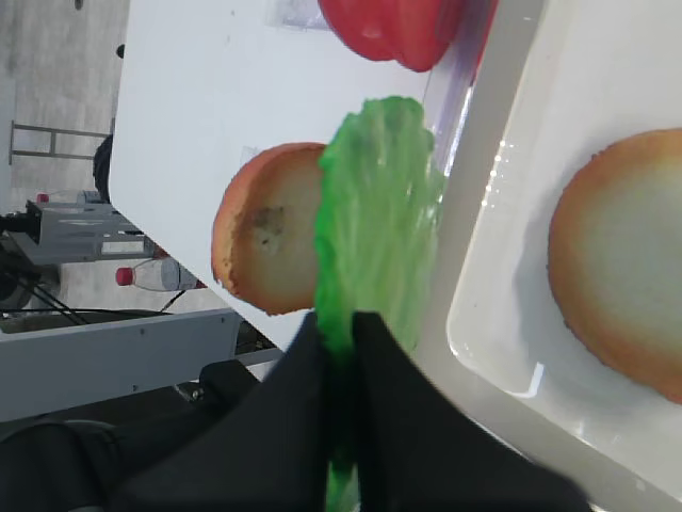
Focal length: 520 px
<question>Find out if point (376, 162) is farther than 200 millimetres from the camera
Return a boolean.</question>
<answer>false</answer>
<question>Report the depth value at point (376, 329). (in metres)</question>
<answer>About 0.107 metres.</answer>
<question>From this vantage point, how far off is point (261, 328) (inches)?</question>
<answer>Depth: 15.4 inches.</answer>
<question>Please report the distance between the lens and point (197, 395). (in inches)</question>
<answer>17.0 inches, roughly.</answer>
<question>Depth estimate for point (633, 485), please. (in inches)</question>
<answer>8.2 inches, roughly.</answer>
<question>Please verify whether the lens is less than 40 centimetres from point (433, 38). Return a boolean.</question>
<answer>true</answer>
